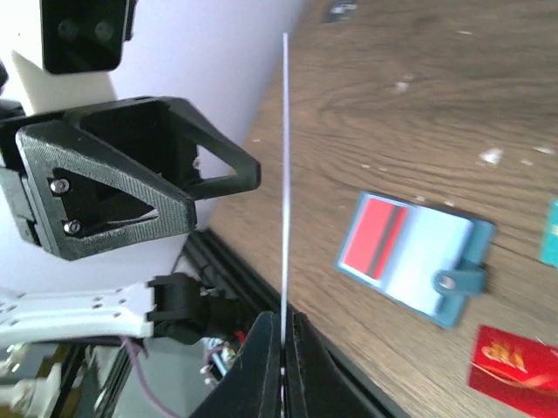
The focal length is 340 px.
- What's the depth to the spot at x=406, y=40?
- 18.0 inches
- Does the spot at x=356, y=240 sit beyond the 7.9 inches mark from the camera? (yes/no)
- yes
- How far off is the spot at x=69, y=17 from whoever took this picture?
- 5.9 inches
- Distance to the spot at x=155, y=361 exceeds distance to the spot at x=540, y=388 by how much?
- 19.0 inches
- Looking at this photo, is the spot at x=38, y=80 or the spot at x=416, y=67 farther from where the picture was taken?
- the spot at x=416, y=67
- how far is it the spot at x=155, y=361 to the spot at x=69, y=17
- 29.1 inches
